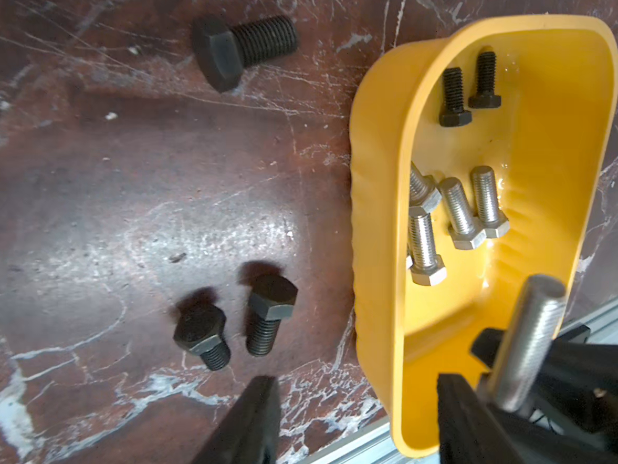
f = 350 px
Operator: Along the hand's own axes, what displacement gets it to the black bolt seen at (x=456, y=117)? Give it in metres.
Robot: Right by 0.059 m, up by 0.030 m, forward by 0.147 m
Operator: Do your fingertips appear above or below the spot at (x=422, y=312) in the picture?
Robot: Below
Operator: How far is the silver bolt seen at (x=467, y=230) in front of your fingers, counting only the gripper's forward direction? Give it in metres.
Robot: 0.150 m
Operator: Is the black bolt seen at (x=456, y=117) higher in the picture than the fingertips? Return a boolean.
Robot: True
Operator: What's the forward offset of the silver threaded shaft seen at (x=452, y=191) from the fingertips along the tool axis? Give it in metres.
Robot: 0.150 m
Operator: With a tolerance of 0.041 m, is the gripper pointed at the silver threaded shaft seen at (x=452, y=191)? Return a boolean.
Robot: False
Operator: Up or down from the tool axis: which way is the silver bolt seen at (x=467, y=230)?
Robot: Down
